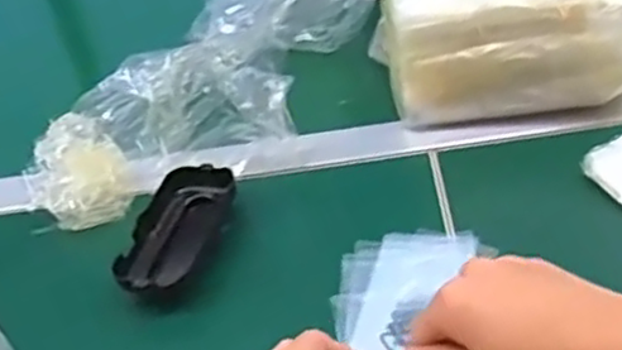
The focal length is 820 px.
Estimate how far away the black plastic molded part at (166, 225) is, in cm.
55.9
